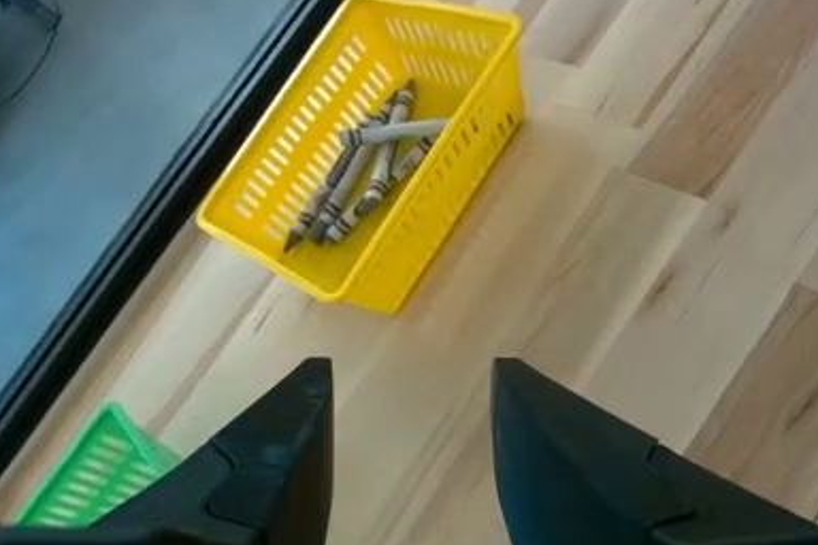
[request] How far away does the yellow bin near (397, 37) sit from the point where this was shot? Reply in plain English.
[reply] Looking through the camera, the yellow bin near (397, 37) is about 0.373 meters away.
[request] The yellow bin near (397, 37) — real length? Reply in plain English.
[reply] End to end, the yellow bin near (397, 37) spans about 0.165 meters.
